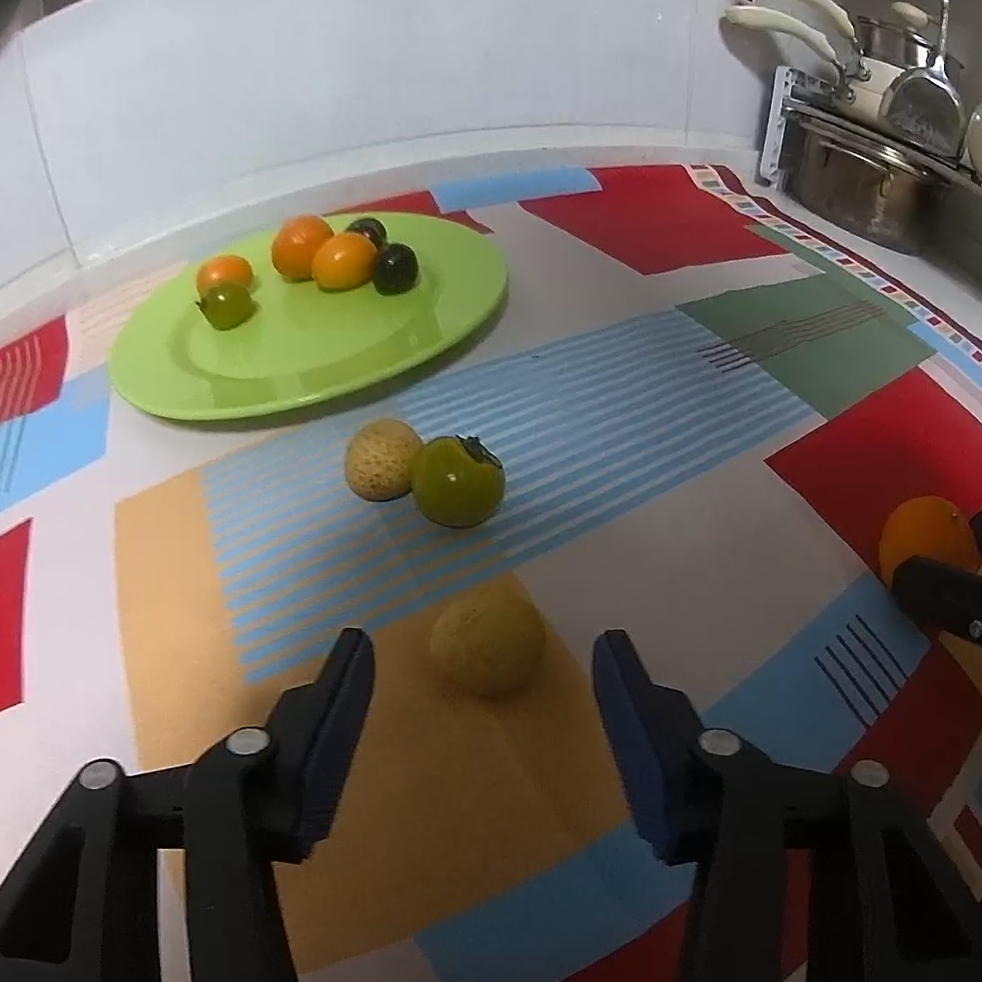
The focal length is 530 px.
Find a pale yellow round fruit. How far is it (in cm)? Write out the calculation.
Position in the image: (486, 635)
Opposite edges: (439, 616), (541, 666)
Apparent size = √((541 − 439)² + (666 − 616)²) = 114 px
Actual size ≈ 2.8 cm
Distance = focal length × actual size ÷ apparent size = 530 × 2.8 ÷ 114 = 13.0 cm
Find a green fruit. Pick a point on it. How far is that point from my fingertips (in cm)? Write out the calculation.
Where the fingertips would meet: pixel (481, 644), depth ≈ 13.1 cm
Green fruit: pixel (457, 478), depth ≈ 15.5 cm
Forward = object depth − fingertip depth = 15.5 − 13.1 = 2.4 cm
Right of the fingertips ≈ -0.7 cm
Down from the fingertips ≈ -4.3 cm
Total distance = √(forward² + right² + down²) = √(2.4² + (-0.7)² + (-4.3)²) = 5.0 cm
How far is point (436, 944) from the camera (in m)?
0.09
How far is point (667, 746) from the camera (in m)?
0.07
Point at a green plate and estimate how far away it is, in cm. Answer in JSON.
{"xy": [313, 346], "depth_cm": 23.9}
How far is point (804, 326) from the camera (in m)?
0.26
